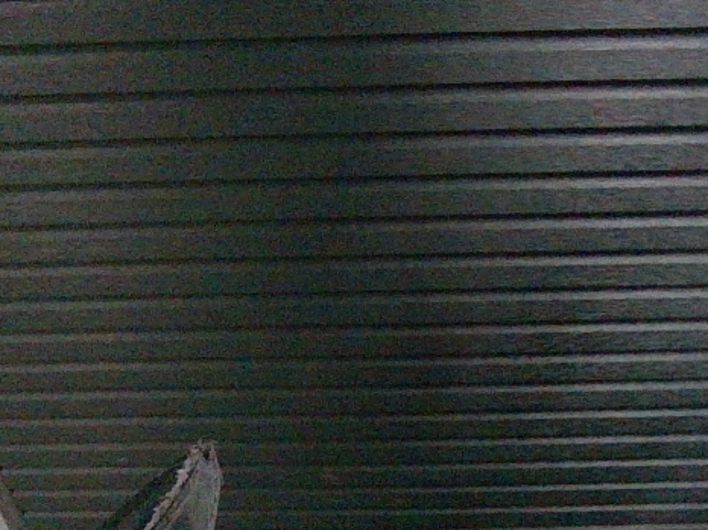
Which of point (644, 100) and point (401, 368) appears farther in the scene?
point (401, 368)

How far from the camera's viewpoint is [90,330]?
1.198 ft

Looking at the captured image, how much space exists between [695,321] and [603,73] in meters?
0.152

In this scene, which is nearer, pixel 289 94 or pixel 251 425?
pixel 289 94

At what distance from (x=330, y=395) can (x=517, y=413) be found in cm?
11.6

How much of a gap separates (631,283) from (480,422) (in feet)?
0.410

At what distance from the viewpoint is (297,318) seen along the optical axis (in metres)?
0.348

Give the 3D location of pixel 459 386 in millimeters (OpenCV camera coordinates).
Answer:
(64, 73, 360)

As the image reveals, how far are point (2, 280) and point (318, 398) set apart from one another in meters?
0.188

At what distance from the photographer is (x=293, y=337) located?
353 mm

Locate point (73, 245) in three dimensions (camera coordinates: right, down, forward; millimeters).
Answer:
(-150, -10, 342)

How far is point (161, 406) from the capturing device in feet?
1.256

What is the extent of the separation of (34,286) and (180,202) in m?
0.103

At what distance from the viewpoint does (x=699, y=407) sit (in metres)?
0.347

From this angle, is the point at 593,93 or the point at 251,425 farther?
the point at 251,425

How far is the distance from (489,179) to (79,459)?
0.320 meters

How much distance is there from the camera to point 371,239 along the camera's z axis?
323mm

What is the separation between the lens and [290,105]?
29.7 cm

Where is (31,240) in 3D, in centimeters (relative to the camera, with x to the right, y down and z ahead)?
(-17.2, -1.2, 34.2)

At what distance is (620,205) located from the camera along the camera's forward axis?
30.5 cm

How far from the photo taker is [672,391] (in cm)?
34.7
